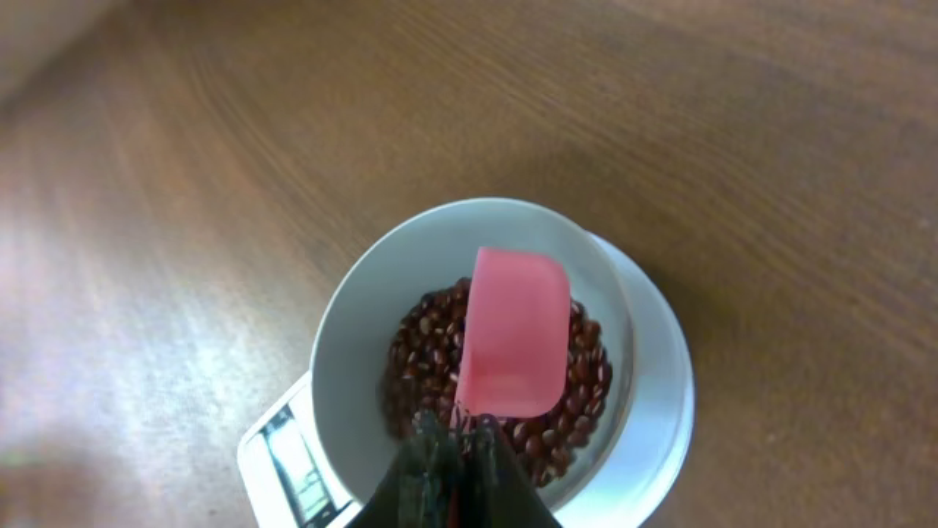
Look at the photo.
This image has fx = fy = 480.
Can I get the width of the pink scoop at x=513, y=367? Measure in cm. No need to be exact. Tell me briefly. Measured across, the pink scoop at x=513, y=367 comes to 2 cm.
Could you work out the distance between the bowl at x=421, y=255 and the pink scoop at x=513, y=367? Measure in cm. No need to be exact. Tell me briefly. The 3D distance between the bowl at x=421, y=255 and the pink scoop at x=513, y=367 comes to 12 cm.
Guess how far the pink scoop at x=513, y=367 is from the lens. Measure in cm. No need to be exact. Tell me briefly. The camera sees the pink scoop at x=513, y=367 at a depth of 9 cm.
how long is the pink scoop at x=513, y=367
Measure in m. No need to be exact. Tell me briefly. Measured end to end, the pink scoop at x=513, y=367 is approximately 0.03 m.
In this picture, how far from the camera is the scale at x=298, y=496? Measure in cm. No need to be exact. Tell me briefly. The scale at x=298, y=496 has a depth from the camera of 24 cm.
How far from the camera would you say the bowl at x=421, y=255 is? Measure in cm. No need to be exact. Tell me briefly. In this image, the depth of the bowl at x=421, y=255 is roughly 21 cm.
